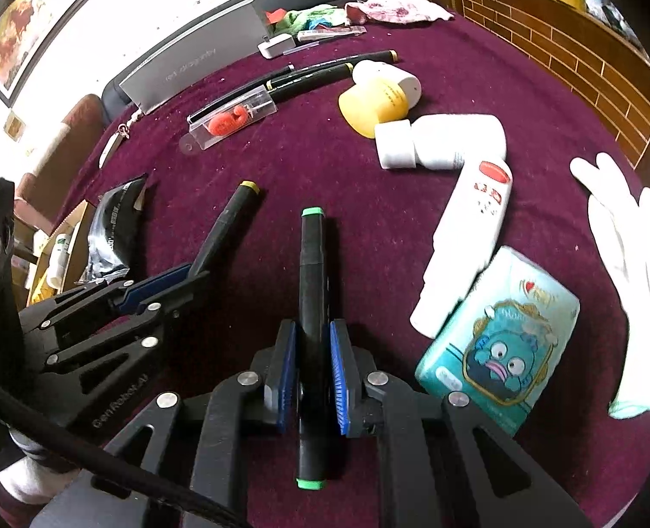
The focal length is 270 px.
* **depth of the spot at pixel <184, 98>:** 334 mm
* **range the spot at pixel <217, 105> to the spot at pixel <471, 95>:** 275 mm
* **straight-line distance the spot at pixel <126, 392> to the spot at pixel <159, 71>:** 498 mm
